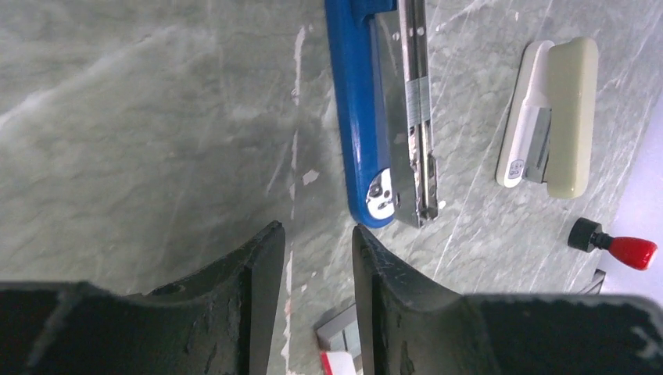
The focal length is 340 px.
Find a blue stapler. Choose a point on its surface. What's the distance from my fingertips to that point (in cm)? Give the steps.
Where the fingertips would meet: at (316, 229), depth: about 14.9 cm
Blue stapler: at (376, 27), depth: about 12.9 cm
Ahead = object depth - fingertip depth = 12.9 - 14.9 = -2.0 cm
Right of the fingertips: about 2.4 cm
Down from the fingertips: about -8.0 cm
Total distance = sqrt(ahead^2 + right^2 + down^2) = sqrt((-2.0)^2 + 2.4^2 + (-8.0)^2) = 8.6 cm
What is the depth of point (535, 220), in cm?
34.0
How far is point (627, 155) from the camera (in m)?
0.472
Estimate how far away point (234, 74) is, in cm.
12.4
